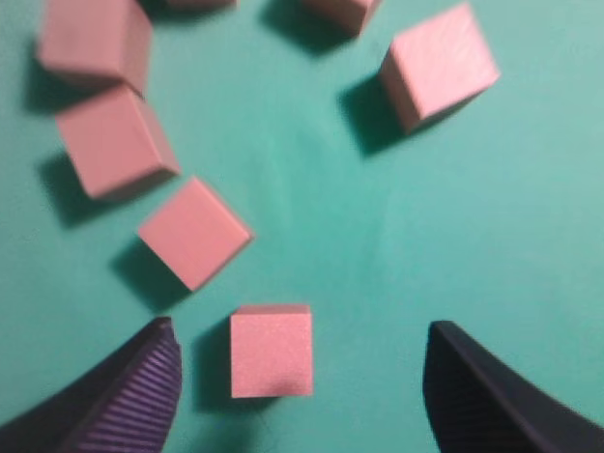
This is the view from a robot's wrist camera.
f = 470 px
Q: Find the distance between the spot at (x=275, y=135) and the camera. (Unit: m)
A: 0.20 metres
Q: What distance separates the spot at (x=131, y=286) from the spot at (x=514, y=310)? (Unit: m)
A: 0.17 metres
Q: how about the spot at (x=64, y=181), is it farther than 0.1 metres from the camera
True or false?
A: true
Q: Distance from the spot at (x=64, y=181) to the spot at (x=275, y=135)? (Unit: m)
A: 0.09 metres
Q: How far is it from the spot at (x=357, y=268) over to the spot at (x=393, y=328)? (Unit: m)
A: 0.03 metres
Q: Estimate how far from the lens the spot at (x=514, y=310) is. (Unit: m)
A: 0.21 metres
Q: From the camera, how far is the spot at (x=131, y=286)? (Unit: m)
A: 0.21 metres
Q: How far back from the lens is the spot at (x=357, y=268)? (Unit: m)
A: 0.21 metres
